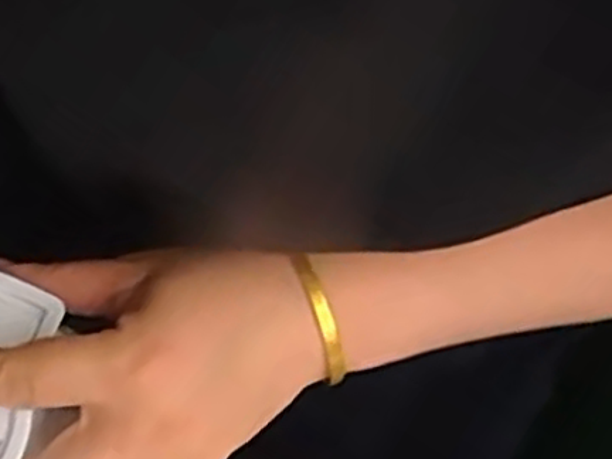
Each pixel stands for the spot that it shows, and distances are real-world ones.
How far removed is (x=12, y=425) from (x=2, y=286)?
0.05m

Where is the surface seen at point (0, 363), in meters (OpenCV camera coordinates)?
(-0.096, 0.042, 0.271)

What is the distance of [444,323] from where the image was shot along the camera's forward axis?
0.34 meters

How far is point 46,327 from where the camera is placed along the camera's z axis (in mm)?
295

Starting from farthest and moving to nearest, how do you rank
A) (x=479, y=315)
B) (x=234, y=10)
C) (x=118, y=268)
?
1. (x=479, y=315)
2. (x=118, y=268)
3. (x=234, y=10)

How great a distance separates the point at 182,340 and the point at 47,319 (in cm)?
5.2

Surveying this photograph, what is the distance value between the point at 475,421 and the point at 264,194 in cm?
39.3

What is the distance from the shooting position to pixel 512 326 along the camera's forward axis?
0.35 metres

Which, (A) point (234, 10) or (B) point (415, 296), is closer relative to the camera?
(A) point (234, 10)

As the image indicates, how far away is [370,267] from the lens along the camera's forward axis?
12.32 inches

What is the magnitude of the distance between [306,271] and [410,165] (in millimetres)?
76

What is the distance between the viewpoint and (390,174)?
249 millimetres

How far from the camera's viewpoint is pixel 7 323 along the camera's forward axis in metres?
0.29

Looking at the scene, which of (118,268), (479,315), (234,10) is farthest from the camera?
(479,315)

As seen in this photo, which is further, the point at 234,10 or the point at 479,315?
the point at 479,315

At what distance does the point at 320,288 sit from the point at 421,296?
40 mm

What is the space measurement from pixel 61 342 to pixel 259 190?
80 millimetres

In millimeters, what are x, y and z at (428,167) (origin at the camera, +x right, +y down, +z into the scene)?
(33, -17, 248)

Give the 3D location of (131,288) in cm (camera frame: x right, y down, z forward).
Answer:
(-6.1, 2.0, 30.4)

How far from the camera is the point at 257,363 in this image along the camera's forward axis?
0.29 m

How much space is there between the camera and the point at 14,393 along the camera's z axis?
0.27 metres

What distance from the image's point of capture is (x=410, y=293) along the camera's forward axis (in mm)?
322
